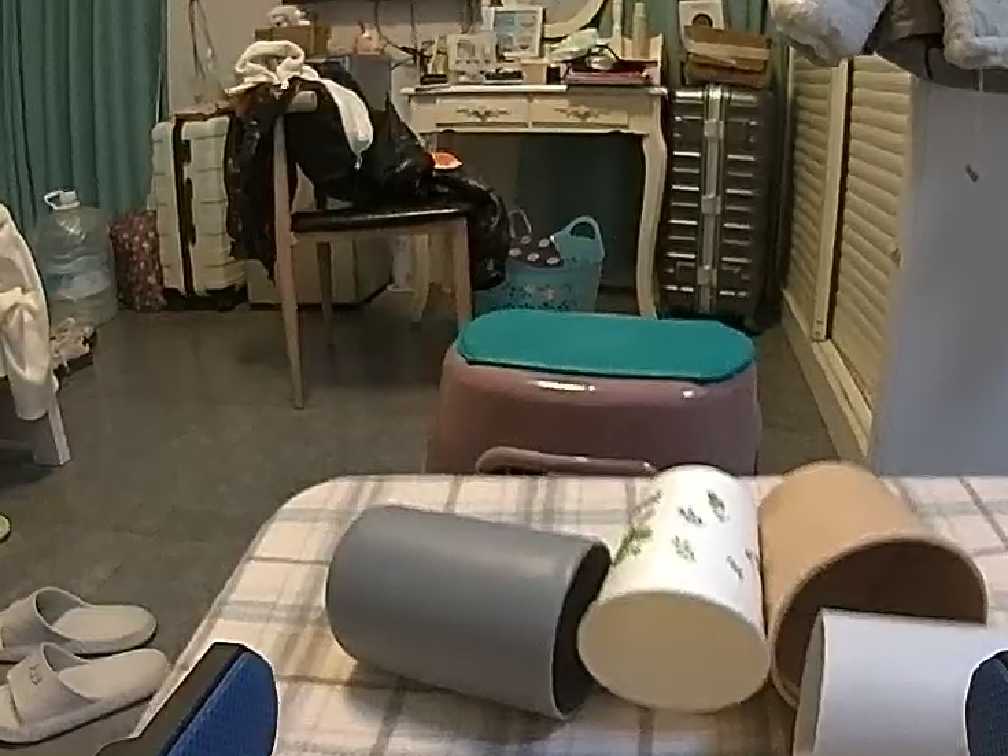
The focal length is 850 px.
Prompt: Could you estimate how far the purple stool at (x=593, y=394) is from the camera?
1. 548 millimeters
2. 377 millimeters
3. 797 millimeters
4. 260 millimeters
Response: 3. 797 millimeters

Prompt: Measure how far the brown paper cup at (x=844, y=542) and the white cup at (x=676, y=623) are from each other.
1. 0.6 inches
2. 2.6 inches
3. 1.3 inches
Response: 2. 2.6 inches

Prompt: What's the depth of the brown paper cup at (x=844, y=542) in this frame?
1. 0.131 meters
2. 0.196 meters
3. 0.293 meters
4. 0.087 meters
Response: 3. 0.293 meters

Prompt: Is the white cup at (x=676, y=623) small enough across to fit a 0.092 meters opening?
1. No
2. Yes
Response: 2. Yes

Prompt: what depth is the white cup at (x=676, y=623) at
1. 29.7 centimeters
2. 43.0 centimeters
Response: 1. 29.7 centimeters

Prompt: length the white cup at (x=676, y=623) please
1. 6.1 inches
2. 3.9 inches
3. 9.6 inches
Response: 2. 3.9 inches

